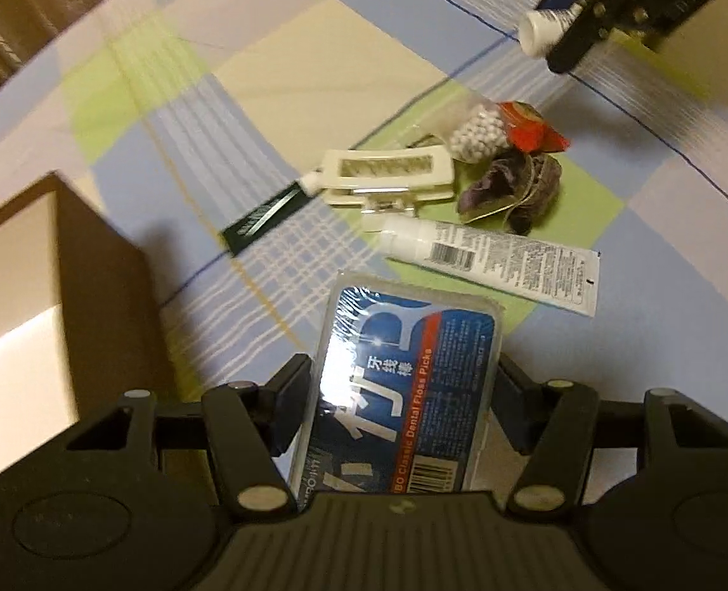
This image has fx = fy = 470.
Estimate the camera's range to point column 112, row 419. [millimeters] Tell me briefly.
Measured from the camera, point column 112, row 419 is 85mm away.
From where this photo was taken, how far away is point column 221, row 66? [millimeters] Use a full sentence.
Along the camera's viewing axis, point column 221, row 66 is 386mm out.
Estimate the distance that separates point column 397, row 268 and point column 538, row 357. [millimeters] Use a full sentence.
Taking depth into account, point column 397, row 268 and point column 538, row 357 are 103mm apart.
Check which of point column 186, row 213 and point column 538, row 357 is farther from the camera. Use a full sentence.
Comparing point column 186, row 213 with point column 538, row 357, the object at greater depth is point column 186, row 213.
What is the depth value of point column 673, row 2? [millimeters] Use a full sentence.
By my estimate, point column 673, row 2 is 143mm from the camera.
Tell me how far into the scene point column 397, row 268 sits, measured from the camera. [millimeters] Use a full sentence.
In this image, the depth of point column 397, row 268 is roughly 297mm.
